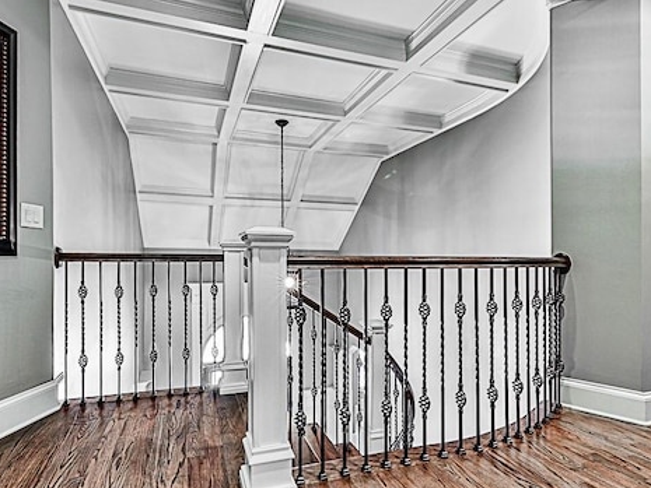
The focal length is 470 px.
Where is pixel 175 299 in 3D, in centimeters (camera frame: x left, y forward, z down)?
(220, 702, 81)

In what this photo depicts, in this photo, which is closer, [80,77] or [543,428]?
[543,428]

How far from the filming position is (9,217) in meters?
2.42

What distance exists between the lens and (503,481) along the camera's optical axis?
195 centimetres

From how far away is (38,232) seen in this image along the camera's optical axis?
2.69 meters

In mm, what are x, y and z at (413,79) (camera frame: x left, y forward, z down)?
(-734, 3870, -1381)

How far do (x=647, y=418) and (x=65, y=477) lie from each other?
2843 millimetres

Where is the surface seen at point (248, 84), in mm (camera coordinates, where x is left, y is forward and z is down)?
(624, 3785, -1298)

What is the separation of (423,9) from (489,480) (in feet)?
8.65

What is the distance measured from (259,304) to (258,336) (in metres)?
0.13

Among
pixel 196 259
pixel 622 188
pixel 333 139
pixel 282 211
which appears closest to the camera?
pixel 622 188

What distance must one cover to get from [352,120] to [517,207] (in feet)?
5.85

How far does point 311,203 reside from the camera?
6.47 m

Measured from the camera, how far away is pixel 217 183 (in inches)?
232

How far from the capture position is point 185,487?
1925mm

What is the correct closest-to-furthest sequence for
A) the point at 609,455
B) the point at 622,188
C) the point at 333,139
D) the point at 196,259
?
the point at 609,455
the point at 622,188
the point at 196,259
the point at 333,139

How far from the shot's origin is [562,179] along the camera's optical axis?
2909 millimetres

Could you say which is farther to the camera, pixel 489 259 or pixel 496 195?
pixel 496 195

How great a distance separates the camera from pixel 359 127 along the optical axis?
5.06 m

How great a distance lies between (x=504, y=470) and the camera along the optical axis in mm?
2045

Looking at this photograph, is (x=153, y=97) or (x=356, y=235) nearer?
(x=153, y=97)

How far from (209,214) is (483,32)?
13.9 ft

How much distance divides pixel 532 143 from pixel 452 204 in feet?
4.82
